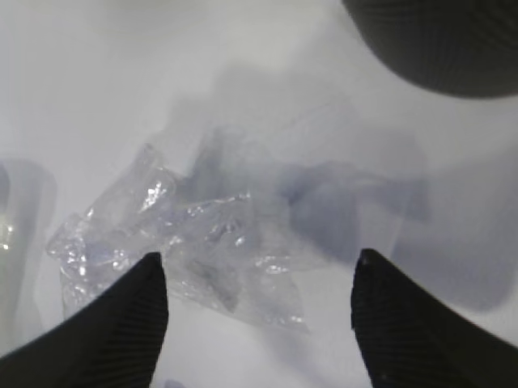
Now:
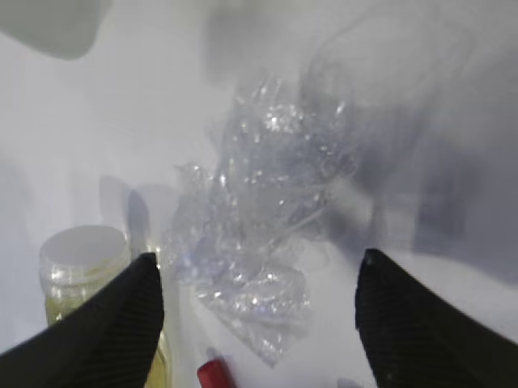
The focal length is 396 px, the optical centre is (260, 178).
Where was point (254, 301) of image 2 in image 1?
hidden
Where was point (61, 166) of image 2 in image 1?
out of view
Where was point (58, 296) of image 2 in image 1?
out of view
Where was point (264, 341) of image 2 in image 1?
hidden
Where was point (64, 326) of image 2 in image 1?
on the gripper
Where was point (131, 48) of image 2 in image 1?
[37, 19]
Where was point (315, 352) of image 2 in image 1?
hidden
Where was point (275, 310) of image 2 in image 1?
hidden
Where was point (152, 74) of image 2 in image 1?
[52, 51]
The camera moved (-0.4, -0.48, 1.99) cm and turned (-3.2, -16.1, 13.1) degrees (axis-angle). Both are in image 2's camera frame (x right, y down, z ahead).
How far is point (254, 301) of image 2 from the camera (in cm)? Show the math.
Same point in image 1: hidden, so can't triangulate
Estimated depth ~ 18.2 cm
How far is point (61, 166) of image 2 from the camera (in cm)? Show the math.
Same point in image 1: out of view, so can't triangulate
Estimated depth ~ 25.5 cm
